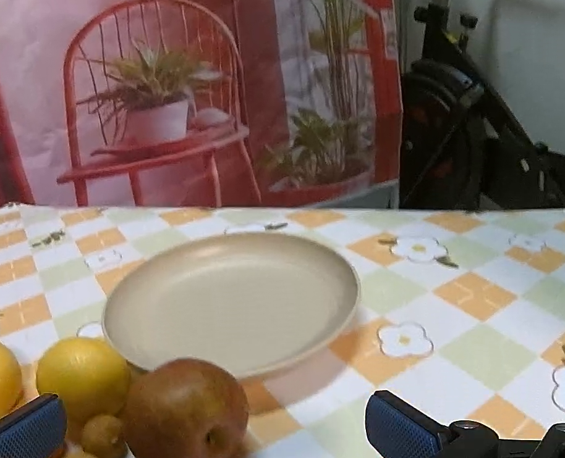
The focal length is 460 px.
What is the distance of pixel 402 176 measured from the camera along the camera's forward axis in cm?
149.7

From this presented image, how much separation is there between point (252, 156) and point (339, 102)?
0.293 m

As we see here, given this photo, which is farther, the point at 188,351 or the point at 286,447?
the point at 188,351

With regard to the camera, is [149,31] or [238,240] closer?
[238,240]

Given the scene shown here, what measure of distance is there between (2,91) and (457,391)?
92.6 cm

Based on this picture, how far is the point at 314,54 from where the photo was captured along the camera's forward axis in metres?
1.138

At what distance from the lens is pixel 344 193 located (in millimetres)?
1330

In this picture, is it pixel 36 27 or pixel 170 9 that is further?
pixel 170 9

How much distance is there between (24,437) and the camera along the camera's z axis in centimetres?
9.1

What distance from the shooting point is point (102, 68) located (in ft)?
2.892

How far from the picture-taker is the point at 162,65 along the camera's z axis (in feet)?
3.116

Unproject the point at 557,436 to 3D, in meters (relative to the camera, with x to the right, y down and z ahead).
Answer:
(0.058, 0.039, 0.075)

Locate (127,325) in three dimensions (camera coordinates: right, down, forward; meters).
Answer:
(-0.121, 0.075, 0.342)

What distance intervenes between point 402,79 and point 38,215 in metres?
1.141

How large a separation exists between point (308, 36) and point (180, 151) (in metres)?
0.442

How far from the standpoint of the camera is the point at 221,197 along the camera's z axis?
44.73 inches

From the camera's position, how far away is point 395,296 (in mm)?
370
